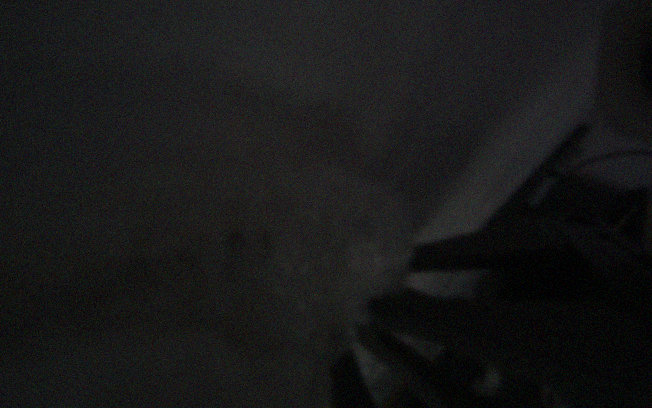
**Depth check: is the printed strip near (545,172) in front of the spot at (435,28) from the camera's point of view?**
No.

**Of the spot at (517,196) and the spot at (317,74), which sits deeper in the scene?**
spot at (517,196)

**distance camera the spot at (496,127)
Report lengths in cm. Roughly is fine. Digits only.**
12

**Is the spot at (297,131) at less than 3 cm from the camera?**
No.

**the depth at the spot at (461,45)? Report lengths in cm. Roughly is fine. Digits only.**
7

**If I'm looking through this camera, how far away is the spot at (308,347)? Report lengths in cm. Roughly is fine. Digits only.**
7

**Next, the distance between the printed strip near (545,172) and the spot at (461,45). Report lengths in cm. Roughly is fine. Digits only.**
32

